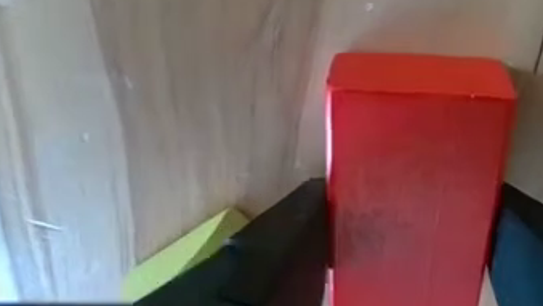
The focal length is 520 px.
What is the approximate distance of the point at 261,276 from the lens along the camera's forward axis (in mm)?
68

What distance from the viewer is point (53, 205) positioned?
130 mm

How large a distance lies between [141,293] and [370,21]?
3.02 inches

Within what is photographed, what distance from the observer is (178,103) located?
10.7 centimetres

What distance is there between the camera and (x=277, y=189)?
0.369 ft

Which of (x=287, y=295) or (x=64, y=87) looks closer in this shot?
(x=287, y=295)

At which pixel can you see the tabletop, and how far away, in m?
[172,13], 0.096 m

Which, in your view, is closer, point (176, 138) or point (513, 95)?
point (513, 95)

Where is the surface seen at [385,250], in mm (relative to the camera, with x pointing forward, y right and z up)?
(95, 21, -18)

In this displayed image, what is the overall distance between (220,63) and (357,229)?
0.040 metres

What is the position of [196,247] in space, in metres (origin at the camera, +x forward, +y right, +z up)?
(0.115, -0.015, -0.019)

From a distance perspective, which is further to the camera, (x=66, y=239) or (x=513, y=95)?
(x=66, y=239)

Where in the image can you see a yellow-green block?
(180, 258)

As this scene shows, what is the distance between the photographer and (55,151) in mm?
121

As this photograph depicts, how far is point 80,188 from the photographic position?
12.5 cm

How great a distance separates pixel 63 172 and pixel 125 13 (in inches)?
1.68

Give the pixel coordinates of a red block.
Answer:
[415, 212]

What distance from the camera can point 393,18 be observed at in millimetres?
86

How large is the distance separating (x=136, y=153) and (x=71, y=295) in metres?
0.053

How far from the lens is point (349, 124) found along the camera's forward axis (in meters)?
0.084
